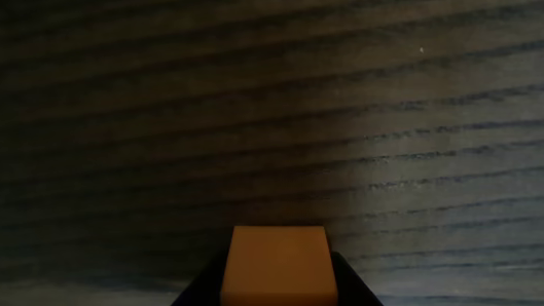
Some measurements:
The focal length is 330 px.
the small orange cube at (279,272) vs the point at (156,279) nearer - the small orange cube at (279,272)
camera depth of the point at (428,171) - 9 centimeters
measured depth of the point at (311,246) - 9 centimeters
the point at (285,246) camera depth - 9 centimeters
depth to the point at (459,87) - 8 centimeters
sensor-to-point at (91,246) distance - 10 centimeters
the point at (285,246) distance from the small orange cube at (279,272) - 1 centimeter
